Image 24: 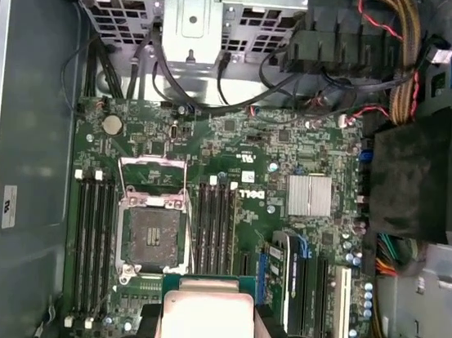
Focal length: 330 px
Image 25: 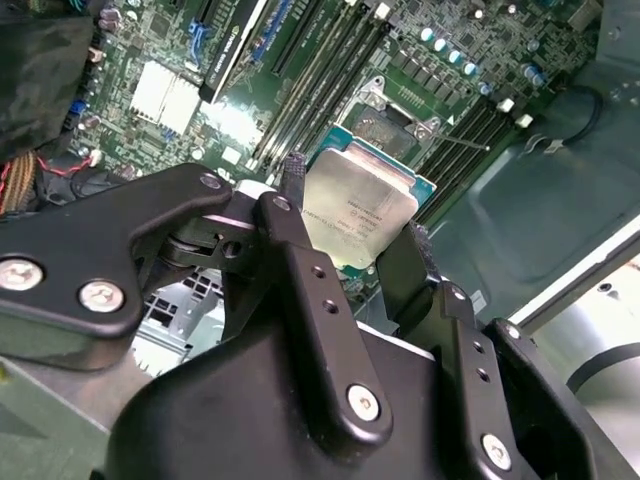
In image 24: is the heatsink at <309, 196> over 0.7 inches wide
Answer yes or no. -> Yes
